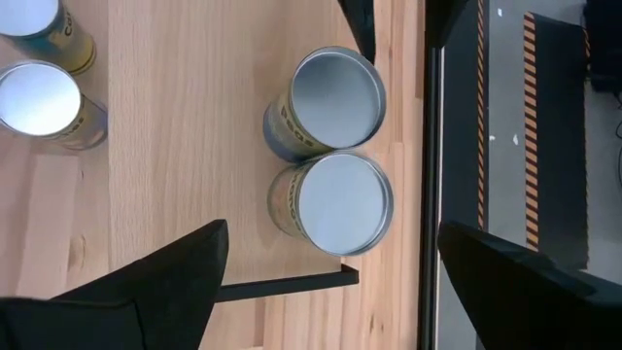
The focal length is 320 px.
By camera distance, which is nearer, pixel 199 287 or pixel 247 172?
pixel 199 287

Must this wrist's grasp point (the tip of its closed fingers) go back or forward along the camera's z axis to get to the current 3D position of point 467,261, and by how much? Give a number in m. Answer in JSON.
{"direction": "back", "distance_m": 0.018}

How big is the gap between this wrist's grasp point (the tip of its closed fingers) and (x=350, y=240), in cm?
10.1

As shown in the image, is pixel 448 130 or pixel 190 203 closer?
pixel 190 203

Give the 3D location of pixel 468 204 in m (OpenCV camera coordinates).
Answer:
(0.802, 0.135, 1.571)

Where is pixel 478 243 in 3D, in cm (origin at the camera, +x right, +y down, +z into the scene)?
(4.7, 1.8, 8.6)

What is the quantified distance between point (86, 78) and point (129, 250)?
0.812ft

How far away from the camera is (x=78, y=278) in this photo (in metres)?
0.357

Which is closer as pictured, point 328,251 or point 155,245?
point 328,251

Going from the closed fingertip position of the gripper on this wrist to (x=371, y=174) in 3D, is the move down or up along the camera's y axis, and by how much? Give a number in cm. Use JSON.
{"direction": "up", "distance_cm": 2.1}

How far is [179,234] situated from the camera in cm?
25.6

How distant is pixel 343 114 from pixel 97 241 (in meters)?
0.330

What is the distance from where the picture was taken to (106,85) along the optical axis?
0.376m

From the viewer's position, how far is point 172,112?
26.1 cm

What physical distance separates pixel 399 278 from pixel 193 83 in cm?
40.4

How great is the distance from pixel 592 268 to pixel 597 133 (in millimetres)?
812

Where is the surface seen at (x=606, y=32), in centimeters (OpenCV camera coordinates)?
(171.7, -83.3, 180.9)

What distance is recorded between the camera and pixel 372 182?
21.5 cm

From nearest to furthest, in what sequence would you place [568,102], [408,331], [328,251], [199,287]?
[199,287] < [328,251] < [408,331] < [568,102]

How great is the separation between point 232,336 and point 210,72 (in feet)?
1.069

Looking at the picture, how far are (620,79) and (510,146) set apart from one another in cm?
84.3

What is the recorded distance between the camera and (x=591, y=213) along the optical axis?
1856 millimetres

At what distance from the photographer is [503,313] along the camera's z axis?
7.8cm

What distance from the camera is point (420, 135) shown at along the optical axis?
0.515 metres

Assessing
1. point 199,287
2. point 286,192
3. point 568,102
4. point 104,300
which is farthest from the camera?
point 568,102

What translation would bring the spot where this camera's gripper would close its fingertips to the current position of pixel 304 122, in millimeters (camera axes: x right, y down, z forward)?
(-13, -53, 90)

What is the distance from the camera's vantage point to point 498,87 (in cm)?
168.8
